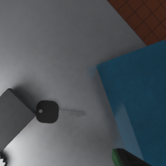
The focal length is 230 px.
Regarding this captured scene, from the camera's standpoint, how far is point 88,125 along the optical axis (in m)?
0.262

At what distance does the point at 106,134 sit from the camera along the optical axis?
0.266 metres

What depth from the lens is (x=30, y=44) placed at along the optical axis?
25.0 centimetres

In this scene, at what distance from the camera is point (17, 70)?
0.806 feet

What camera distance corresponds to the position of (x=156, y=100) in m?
0.233

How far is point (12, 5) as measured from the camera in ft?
0.808

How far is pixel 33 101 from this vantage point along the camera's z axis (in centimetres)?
24.9

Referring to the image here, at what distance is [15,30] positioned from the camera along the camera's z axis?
24.6 centimetres

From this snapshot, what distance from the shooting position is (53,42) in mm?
255
